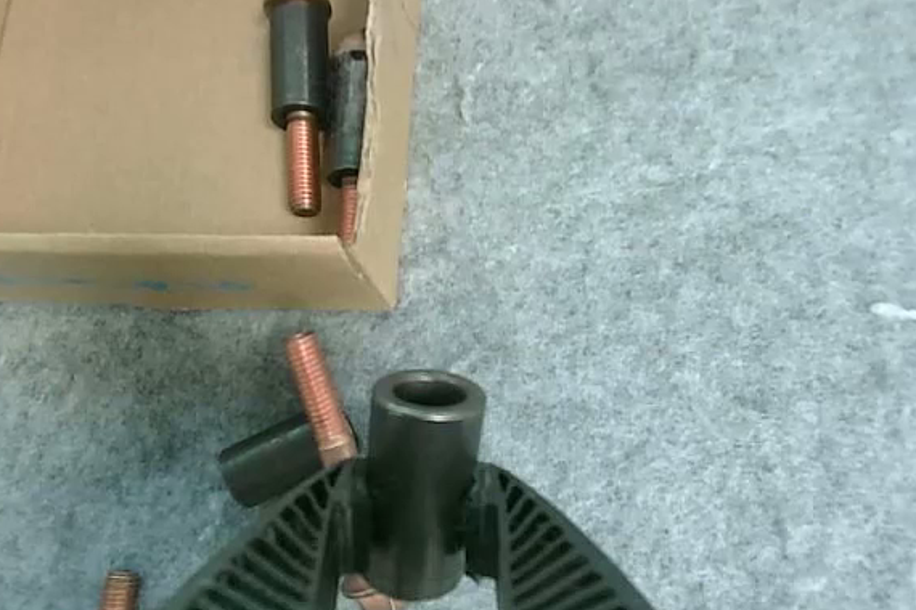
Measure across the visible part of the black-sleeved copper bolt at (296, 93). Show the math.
Real size ≈ 1.6 cm
Endpoints: (272, 93), (328, 93)
Size in pixels = 328 - 272 = 56 px
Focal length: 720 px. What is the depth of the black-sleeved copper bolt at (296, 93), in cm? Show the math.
Distance = focal length · real size / size in pixels = 720 · 1.6 / 56 = 20.6 cm
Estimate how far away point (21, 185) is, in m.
0.239
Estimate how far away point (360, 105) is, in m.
0.208
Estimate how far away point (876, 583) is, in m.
0.177
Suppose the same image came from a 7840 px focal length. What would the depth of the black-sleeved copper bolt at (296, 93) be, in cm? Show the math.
Distance = focal length · real size / size in pixels = 7840 · 1.6 / 56 = 224.0 cm
